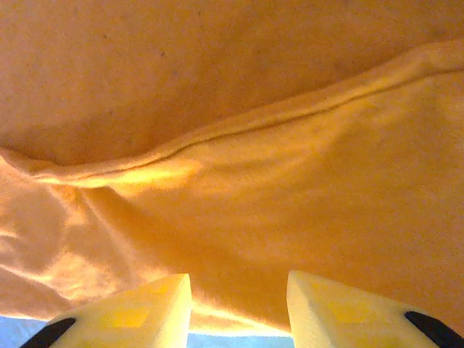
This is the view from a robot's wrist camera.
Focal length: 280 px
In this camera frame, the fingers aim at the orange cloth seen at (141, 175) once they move up.
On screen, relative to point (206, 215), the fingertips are lower.
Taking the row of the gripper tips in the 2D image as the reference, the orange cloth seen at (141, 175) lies above it.
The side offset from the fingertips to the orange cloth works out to 0.04 metres left.
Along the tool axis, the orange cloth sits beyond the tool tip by 0.03 metres.
